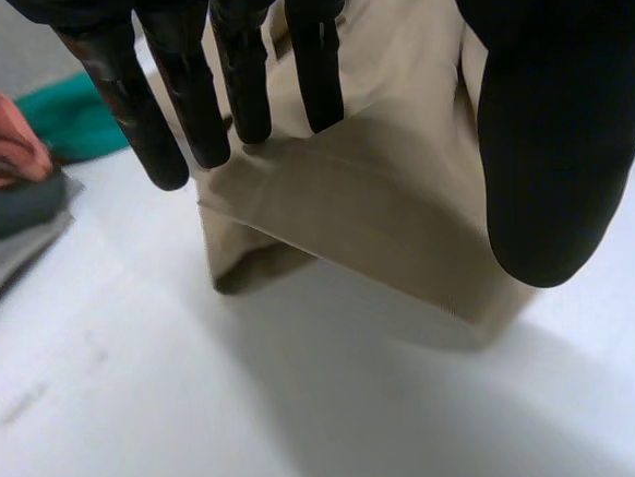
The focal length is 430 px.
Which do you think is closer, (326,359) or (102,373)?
(326,359)

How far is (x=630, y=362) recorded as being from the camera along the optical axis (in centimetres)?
15.1

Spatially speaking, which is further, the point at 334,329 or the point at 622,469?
the point at 334,329

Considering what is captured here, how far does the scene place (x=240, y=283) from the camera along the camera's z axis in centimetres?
22.0

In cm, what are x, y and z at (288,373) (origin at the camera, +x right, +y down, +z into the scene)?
(-1.2, 5.8, 18.2)

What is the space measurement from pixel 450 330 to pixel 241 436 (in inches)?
3.73

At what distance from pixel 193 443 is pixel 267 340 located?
5.2 centimetres

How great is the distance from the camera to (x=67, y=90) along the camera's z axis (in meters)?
0.391

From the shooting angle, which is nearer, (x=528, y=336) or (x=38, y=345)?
(x=528, y=336)

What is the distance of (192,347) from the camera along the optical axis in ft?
0.674

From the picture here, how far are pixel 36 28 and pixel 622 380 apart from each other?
2.581 ft

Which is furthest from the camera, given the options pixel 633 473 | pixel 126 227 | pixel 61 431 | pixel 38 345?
pixel 126 227

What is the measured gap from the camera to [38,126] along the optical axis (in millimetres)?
394

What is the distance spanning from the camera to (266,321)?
0.661 feet

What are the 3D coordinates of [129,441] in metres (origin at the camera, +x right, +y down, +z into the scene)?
(-0.082, 0.089, 0.184)

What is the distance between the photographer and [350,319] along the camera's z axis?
0.190 m

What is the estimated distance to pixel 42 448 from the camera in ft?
0.645

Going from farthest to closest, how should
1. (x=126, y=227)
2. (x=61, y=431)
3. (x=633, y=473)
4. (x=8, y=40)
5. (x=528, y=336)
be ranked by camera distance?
1. (x=8, y=40)
2. (x=126, y=227)
3. (x=61, y=431)
4. (x=528, y=336)
5. (x=633, y=473)

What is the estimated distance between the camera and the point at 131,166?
1.156ft

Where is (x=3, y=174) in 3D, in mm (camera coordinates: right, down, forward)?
(-266, -55, 362)

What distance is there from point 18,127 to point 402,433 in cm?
37.5

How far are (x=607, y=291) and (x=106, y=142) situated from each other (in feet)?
1.259
